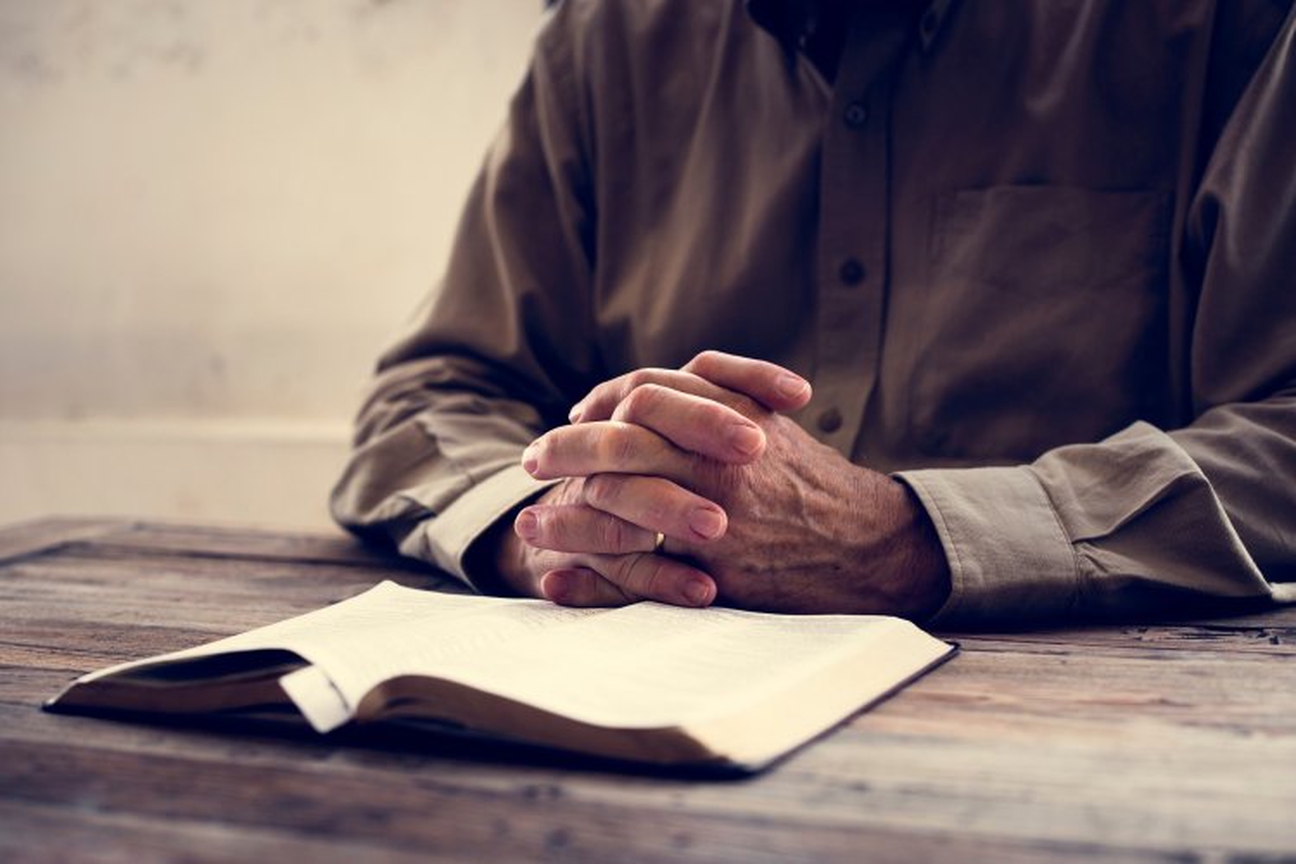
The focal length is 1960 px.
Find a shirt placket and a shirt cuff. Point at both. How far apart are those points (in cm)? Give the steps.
Shirt placket: pixel (852, 230), depth ≈ 110.1 cm
Shirt cuff: pixel (997, 545), depth ≈ 86.0 cm
Gap in the image plane ≈ 16.7 cm
Depth gap = 110.1 − 86.0 = 24.1 cm
Distance = √(gap in the image plane² + depth gap²) = √(16.7² + 24.1²) = 29.3 cm
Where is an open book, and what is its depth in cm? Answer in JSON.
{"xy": [545, 673], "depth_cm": 70.2}
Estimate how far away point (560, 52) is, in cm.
122.7
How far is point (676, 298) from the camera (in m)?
1.15
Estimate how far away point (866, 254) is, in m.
1.10
